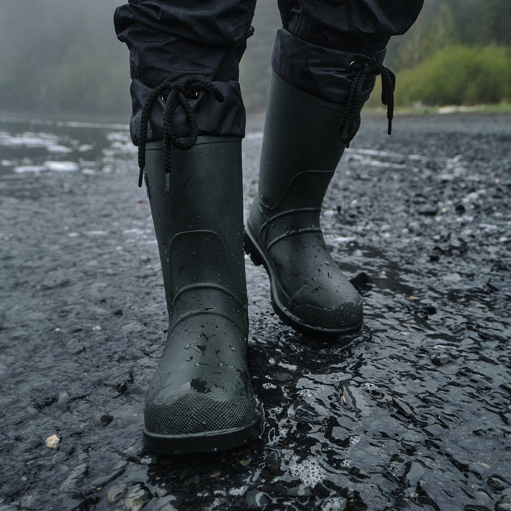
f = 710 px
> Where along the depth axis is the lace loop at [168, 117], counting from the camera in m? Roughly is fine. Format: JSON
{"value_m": 0.77}
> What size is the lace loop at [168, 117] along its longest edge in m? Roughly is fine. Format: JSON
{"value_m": 0.14}
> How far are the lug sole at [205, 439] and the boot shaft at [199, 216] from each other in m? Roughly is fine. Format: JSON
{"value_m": 0.25}
